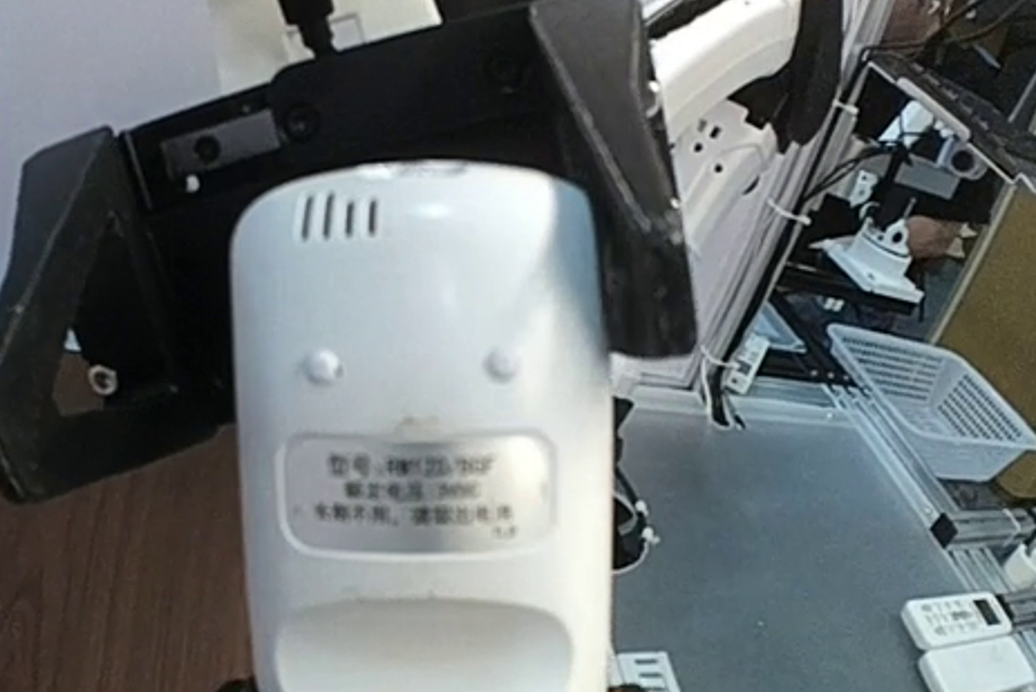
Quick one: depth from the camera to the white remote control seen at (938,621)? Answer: Estimated at 499mm.
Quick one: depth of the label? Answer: Estimated at 75mm.
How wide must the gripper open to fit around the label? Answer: I'd estimate 11mm.
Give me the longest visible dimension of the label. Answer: About 28mm.
